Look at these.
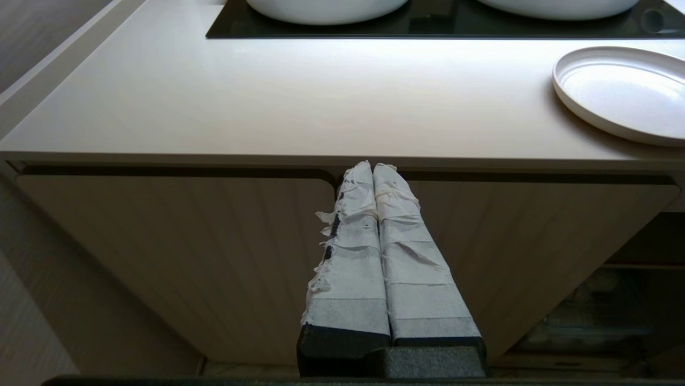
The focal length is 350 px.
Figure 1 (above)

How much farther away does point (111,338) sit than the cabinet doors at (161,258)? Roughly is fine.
About 5 inches

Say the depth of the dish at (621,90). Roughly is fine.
About 18 inches

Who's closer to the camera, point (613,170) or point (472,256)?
Point (613,170)

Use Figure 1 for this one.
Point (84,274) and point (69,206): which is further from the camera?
Point (84,274)

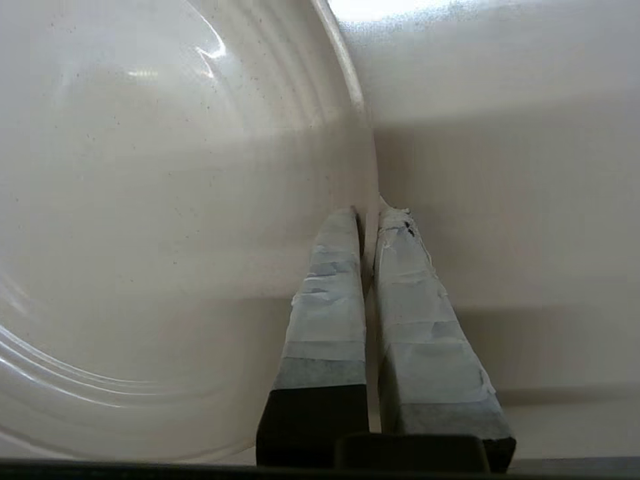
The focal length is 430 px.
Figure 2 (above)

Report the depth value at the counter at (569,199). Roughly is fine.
About 5 inches

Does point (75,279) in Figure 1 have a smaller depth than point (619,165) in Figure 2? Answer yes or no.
No

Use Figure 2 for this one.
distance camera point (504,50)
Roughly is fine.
About 5 inches

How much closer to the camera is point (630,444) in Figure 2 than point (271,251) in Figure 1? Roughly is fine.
15 inches

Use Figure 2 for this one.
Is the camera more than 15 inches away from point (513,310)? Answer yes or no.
No

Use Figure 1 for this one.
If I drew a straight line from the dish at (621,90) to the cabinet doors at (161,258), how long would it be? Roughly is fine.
About 29 inches

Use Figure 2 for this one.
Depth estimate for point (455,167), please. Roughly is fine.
About 6 inches

